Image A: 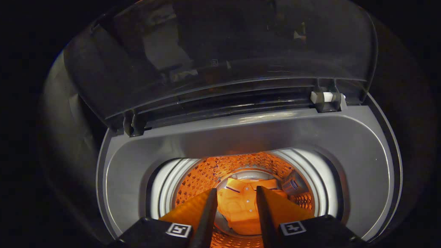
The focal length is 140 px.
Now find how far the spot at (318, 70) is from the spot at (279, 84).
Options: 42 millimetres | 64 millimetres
42 millimetres

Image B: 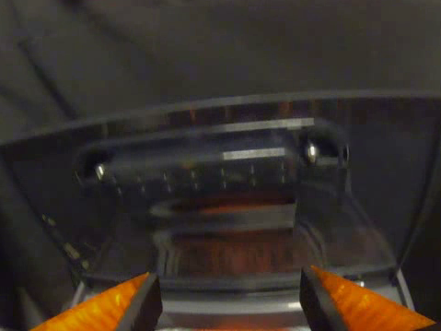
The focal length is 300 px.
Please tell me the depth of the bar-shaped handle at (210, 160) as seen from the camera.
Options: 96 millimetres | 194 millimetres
194 millimetres

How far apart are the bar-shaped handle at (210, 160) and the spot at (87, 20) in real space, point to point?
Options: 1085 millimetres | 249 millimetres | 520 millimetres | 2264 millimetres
520 millimetres

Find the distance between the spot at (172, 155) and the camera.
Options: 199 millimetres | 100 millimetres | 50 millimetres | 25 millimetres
199 millimetres

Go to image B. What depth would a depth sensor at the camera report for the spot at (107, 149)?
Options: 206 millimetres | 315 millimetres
206 millimetres

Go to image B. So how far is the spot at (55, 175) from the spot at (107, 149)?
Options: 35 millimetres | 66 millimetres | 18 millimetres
66 millimetres

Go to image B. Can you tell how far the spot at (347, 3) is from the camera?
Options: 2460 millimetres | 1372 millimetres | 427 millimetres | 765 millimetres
427 millimetres

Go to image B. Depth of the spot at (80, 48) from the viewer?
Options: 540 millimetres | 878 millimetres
540 millimetres

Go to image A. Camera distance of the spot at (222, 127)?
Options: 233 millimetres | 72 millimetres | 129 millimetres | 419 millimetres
129 millimetres

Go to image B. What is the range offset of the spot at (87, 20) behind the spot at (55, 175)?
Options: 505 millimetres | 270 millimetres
270 millimetres

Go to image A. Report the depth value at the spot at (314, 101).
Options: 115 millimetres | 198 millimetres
115 millimetres

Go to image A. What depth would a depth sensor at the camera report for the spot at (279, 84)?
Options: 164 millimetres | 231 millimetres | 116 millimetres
116 millimetres

